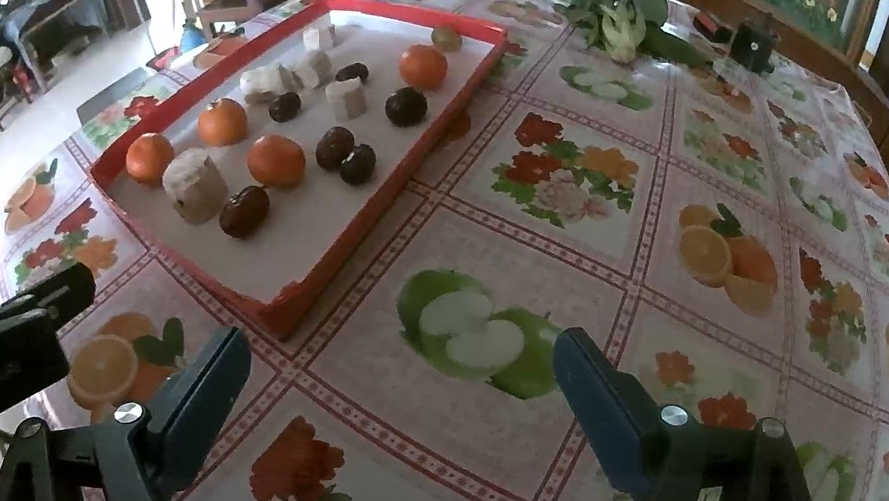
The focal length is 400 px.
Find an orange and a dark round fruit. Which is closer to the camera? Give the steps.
Orange: at (103, 370), depth ≈ 15.1 cm
Dark round fruit: at (406, 106), depth ≈ 25.0 cm
Depths: 15.1 < 25.0
Answer: orange
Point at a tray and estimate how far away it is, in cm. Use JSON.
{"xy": [269, 276], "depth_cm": 19.1}
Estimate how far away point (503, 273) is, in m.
0.190
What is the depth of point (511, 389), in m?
0.153
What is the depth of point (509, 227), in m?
0.207
